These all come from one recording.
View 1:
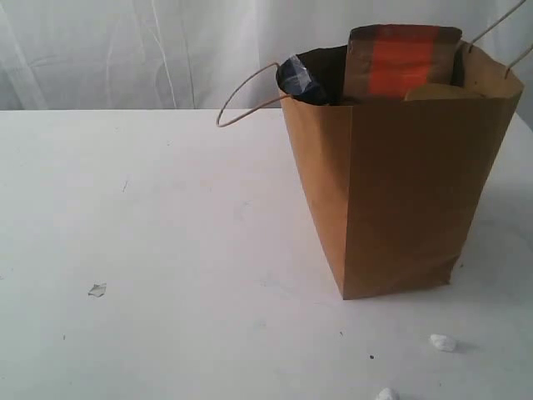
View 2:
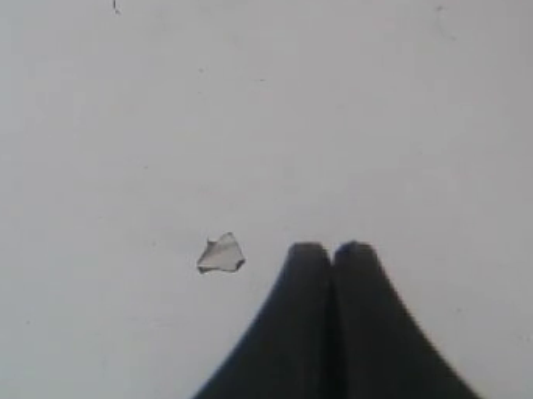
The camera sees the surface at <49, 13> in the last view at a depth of 0.483 m.
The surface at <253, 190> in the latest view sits 0.391 m from the camera.
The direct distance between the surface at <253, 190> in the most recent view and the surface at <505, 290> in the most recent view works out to 0.130 m.
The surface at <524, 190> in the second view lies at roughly 0.403 m from the camera.
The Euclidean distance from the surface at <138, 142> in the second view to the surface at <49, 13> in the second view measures 0.133 m.
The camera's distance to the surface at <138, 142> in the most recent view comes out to 0.409 m.
